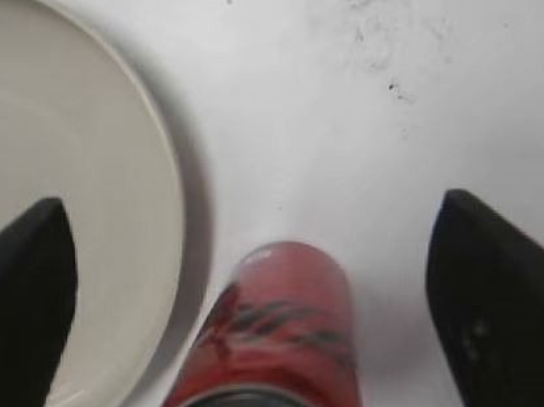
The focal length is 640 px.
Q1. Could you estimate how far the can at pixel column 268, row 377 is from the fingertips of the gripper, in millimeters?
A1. The straight-line distance between the gripper tips and the can at pixel column 268, row 377 is 49 mm.

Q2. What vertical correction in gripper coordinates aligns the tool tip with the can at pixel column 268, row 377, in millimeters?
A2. For the arm to point straight at the can at pixel column 268, row 377, its up/down shift in the end effector's frame is 47 mm down.

